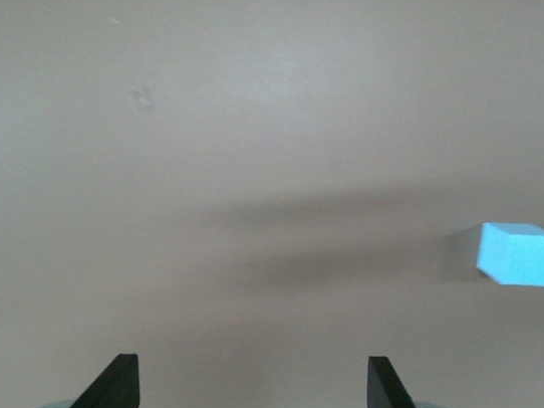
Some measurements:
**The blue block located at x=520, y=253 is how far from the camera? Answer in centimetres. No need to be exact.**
I'd say 43 centimetres.

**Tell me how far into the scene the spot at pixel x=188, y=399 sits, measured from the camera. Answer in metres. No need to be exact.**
The camera is 0.56 metres from the spot at pixel x=188, y=399.

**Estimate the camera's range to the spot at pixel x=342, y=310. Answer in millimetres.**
516 millimetres, roughly.

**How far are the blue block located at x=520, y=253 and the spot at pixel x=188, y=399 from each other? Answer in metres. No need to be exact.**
Approximately 0.48 metres.

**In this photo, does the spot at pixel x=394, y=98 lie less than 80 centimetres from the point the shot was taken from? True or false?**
True

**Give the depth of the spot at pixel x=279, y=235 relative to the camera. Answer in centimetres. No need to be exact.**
About 50 centimetres from the camera.

